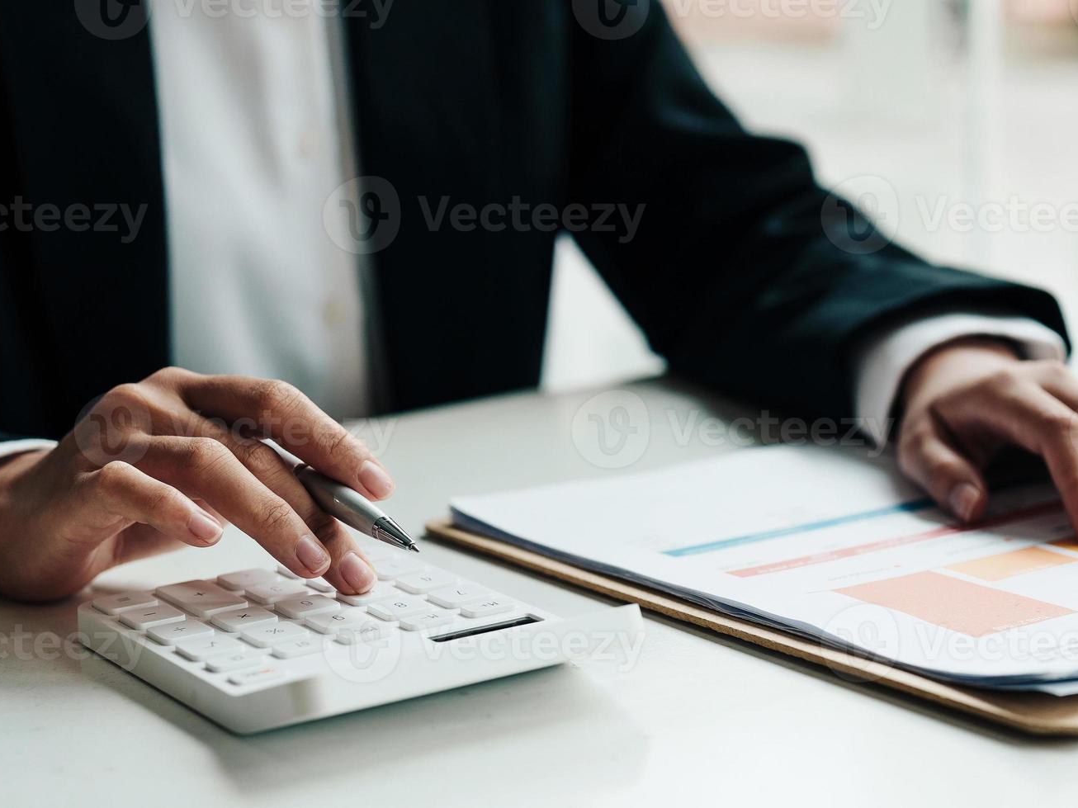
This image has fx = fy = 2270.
* **deeper of the white document at column 947, row 571 and the wooden clipboard:** white document
* **the silver pen real width (millimeters):** 10
* **depth at the silver pen (millimeters):** 725
* **estimated 3D distance, the white document at column 947, row 571 to the wooden clipboard at column 1009, row 706 (millimeters):** 128
